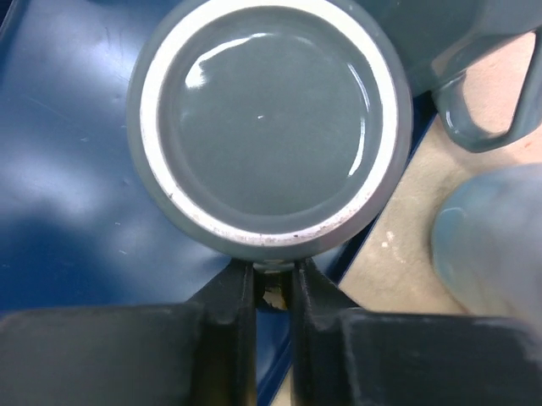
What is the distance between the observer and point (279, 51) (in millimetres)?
90

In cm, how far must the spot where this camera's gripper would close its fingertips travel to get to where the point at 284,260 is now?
5.3

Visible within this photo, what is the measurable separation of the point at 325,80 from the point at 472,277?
0.371 ft

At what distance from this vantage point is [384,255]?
7.50 inches

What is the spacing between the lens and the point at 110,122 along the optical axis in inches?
6.82

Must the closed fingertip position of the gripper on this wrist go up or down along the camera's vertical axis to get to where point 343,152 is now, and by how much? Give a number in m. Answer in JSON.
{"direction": "up", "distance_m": 0.033}

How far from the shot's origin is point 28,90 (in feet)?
0.554

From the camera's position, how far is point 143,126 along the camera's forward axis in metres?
0.089

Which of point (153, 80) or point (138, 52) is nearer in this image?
point (153, 80)

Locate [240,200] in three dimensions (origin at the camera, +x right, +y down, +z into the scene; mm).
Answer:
(-10, -2, 94)

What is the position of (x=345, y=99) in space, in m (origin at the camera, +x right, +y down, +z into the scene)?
(0.019, -0.030, 0.092)

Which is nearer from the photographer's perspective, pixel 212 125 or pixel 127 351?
pixel 127 351

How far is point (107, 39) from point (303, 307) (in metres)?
0.169

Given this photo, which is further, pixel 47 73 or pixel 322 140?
pixel 47 73

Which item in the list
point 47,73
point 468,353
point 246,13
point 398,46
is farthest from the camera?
point 47,73

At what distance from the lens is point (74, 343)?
0.032 metres

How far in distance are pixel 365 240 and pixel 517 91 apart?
0.389ft

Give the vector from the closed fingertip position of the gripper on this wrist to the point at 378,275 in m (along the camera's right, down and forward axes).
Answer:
(0.060, 0.021, 0.043)

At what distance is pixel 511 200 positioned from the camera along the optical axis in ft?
0.436

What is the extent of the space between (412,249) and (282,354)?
0.317 ft

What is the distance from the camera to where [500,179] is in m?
0.150

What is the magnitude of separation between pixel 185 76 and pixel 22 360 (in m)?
0.078

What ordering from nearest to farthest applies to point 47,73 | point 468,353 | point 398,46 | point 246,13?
point 468,353 < point 246,13 < point 398,46 < point 47,73

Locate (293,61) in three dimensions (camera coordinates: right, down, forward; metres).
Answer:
(0.004, -0.040, 0.090)

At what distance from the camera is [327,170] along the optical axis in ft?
0.307

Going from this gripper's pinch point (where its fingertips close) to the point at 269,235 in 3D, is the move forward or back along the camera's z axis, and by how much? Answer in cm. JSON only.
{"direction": "back", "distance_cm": 5.6}

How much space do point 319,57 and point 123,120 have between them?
12.4 cm
